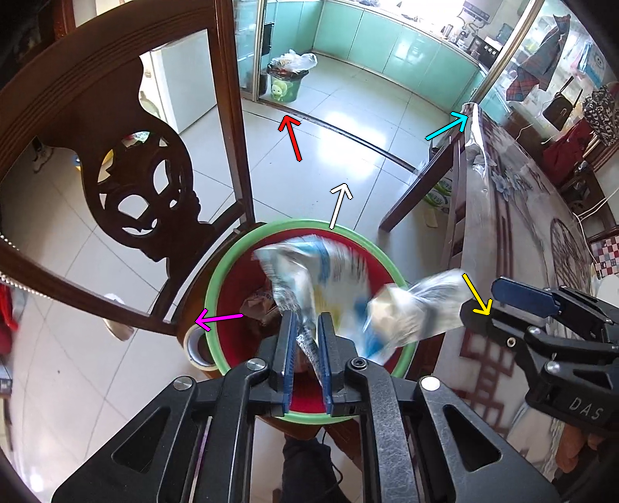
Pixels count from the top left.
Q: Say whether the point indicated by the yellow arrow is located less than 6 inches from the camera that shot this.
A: Yes
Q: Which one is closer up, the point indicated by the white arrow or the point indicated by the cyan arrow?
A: The point indicated by the cyan arrow
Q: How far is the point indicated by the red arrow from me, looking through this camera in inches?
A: Approximately 53.0 inches
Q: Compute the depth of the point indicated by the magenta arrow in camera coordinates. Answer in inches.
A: Approximately 17.9 inches
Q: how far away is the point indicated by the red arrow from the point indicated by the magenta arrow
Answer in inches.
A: Approximately 53.8 inches
